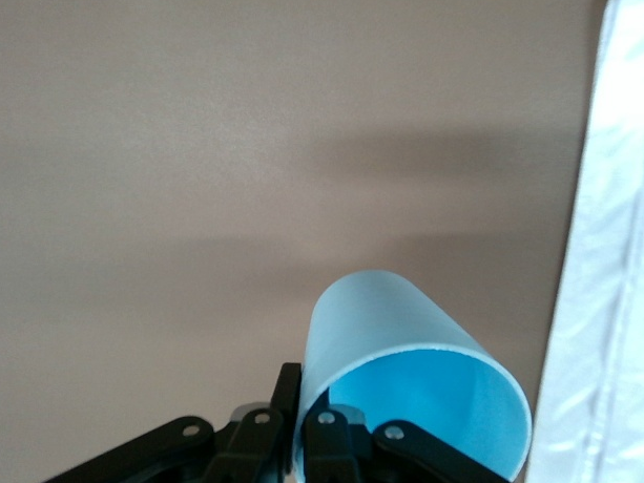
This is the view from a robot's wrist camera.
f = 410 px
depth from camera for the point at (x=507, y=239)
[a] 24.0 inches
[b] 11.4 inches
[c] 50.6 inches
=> [b]
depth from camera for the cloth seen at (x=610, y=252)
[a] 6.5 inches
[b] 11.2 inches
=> [b]
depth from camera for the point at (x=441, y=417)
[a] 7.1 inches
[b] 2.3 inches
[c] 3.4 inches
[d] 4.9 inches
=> [a]
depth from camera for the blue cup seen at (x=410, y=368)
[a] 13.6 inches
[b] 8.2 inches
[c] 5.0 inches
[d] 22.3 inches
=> [b]
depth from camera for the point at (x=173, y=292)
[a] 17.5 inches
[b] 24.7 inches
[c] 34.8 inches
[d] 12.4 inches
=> [d]
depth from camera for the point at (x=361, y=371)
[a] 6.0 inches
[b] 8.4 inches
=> [b]
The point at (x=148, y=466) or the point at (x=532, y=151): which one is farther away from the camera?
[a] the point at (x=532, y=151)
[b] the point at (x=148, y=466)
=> [a]
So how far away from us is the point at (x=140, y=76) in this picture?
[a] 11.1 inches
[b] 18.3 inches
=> [a]
